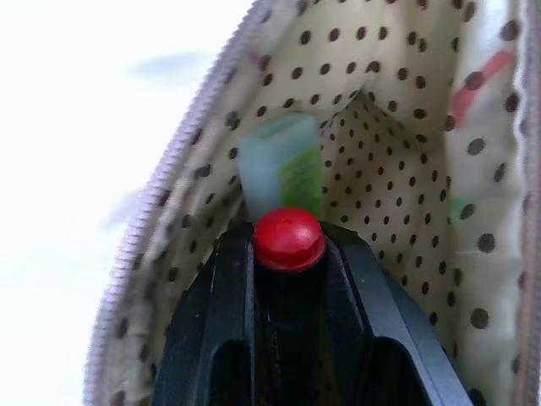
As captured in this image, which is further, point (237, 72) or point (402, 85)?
point (402, 85)

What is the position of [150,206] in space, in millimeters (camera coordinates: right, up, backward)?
(-25, -1, -71)

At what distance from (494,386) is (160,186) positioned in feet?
0.25

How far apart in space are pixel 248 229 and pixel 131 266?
2.8cm

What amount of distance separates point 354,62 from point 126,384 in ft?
0.34

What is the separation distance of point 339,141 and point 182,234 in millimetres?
78

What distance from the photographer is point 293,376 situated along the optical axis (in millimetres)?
99

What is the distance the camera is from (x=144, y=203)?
2.78 inches

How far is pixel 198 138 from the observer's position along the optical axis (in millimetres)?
74

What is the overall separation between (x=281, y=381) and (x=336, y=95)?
9.1 cm

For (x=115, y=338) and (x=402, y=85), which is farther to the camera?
(x=402, y=85)

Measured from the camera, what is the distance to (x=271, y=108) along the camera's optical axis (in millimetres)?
91

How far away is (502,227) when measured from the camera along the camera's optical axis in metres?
0.07

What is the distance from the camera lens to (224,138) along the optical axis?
0.08 m

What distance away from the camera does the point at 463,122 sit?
0.07m

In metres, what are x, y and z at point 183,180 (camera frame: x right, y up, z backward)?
(-0.019, 0.005, -0.077)

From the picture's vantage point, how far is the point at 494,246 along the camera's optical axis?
0.07m

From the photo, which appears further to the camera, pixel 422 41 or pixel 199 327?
pixel 422 41

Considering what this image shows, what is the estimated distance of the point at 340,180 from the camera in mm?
137

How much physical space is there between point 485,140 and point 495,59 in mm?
16

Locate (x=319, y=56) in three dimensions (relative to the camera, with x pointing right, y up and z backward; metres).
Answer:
(0.015, 0.041, -0.092)
